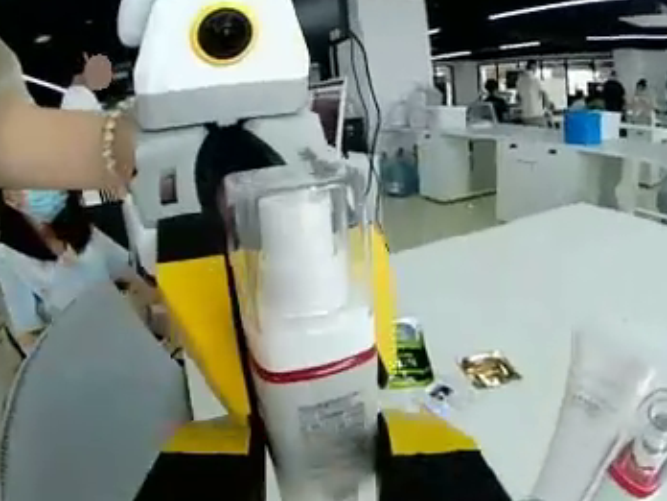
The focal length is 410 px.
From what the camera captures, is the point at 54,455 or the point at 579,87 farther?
the point at 579,87

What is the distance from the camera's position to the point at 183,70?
0.140 m

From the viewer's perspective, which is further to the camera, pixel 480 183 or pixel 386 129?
pixel 386 129

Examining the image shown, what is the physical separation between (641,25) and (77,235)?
6.679 meters

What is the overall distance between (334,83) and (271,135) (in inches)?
25.89

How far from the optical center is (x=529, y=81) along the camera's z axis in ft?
13.598

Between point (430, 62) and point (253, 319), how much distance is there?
16.742ft

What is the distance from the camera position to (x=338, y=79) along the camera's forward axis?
742 millimetres

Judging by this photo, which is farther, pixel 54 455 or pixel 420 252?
pixel 420 252

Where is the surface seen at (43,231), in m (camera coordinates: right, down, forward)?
(-0.712, -0.041, 0.805)

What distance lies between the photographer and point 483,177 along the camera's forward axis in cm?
385.1

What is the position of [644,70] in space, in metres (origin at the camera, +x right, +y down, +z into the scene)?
(4.142, -2.316, 3.733)

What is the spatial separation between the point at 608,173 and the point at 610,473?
9.825ft

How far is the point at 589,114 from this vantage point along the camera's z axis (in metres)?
2.300

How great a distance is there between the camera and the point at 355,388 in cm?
9.2

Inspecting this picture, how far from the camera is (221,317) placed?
0.344 ft

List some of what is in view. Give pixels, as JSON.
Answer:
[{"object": "red collar", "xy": [635, 467]}]

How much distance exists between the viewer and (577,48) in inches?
173.05
